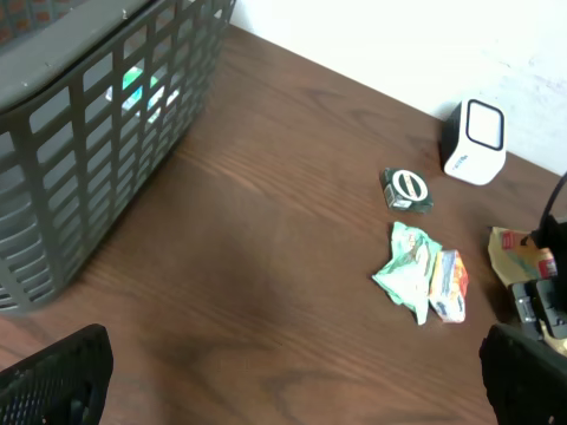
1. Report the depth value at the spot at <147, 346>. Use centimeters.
Roughly 35.1cm from the viewpoint.
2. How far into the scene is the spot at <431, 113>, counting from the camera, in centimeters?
72.2cm from the camera.
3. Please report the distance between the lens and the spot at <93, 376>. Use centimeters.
Roughly 9.1cm.
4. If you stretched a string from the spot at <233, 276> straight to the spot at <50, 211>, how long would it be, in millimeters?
About 218mm apart.
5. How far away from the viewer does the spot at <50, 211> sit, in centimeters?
Approximately 22.6cm.
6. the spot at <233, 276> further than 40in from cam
no
